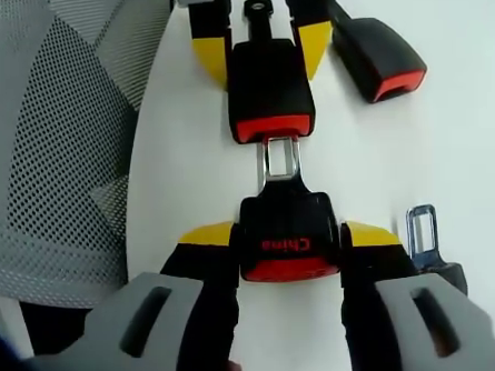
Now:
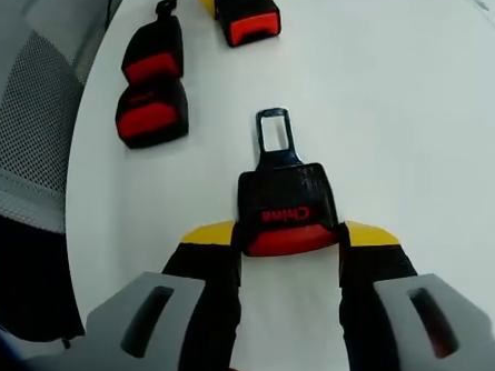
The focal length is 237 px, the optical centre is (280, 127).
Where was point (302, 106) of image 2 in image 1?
[433, 181]
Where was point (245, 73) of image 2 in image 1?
[377, 130]
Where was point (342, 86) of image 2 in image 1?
[462, 158]
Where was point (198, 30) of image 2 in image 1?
hidden
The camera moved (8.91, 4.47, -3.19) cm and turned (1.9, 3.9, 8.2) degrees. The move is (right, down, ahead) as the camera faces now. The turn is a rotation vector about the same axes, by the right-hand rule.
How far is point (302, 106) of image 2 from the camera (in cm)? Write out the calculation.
In image 1: (433, 181)
Lens distortion: too large to triangulate
Estimated depth: about 18.0 cm
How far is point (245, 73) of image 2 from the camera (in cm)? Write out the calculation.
In image 1: (377, 130)
Lens distortion: too large to triangulate
Estimated depth: about 19.8 cm
